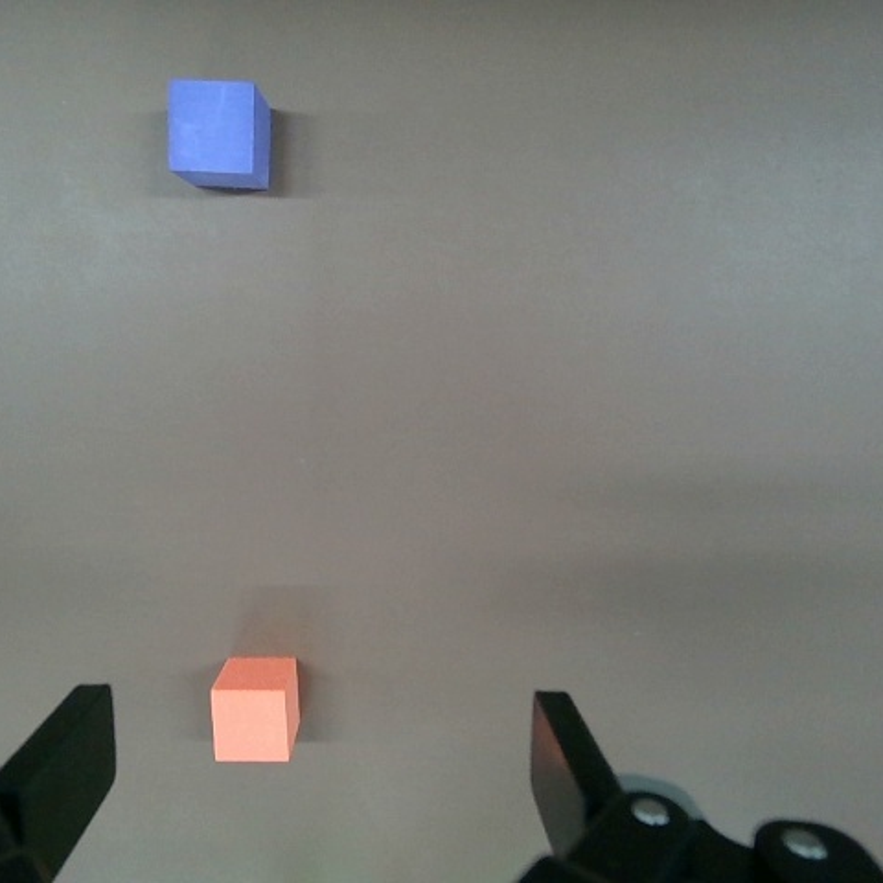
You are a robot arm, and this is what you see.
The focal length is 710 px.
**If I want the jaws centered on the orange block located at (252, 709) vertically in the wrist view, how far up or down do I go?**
The gripper-frame vertical offset from the gripper line to the orange block located at (252, 709) comes out to 19.8 cm down.

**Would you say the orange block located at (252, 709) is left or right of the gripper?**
Horizontally, the orange block located at (252, 709) is offset from the gripper to the left.

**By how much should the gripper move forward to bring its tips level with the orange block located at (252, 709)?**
The fingertips would draw even with the orange block located at (252, 709) after a forward move of 38.5 cm.

